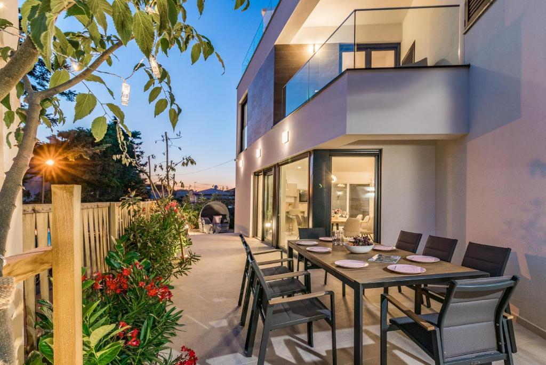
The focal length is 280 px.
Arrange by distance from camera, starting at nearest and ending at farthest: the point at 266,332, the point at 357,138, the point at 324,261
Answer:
the point at 266,332
the point at 324,261
the point at 357,138

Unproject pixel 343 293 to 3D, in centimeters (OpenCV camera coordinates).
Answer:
(92, 145, 371)

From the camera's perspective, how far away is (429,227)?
5.05m

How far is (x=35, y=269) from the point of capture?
2.34 feet

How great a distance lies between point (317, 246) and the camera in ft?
11.5

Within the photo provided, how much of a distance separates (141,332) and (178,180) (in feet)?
15.1

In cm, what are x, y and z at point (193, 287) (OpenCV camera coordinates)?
(-116, 153, 414)

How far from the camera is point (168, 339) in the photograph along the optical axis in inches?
77.3

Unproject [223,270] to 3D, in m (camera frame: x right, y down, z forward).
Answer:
(-0.88, 1.58, 5.08)

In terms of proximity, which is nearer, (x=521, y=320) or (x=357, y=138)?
(x=521, y=320)

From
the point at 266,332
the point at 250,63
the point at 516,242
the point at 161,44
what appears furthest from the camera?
the point at 250,63

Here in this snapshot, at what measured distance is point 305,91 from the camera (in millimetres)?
5730

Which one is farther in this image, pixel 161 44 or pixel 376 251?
pixel 376 251

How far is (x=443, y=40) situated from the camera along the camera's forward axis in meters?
4.51

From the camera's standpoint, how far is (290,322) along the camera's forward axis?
6.93ft

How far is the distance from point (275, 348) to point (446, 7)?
532 cm

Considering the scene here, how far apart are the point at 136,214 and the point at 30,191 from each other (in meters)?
12.0

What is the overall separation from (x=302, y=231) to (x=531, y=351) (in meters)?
2.64

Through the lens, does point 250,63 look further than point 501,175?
Yes

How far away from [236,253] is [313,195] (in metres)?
2.47

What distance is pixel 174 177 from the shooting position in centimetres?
600

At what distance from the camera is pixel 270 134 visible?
7.75 metres

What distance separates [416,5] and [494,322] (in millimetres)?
6411
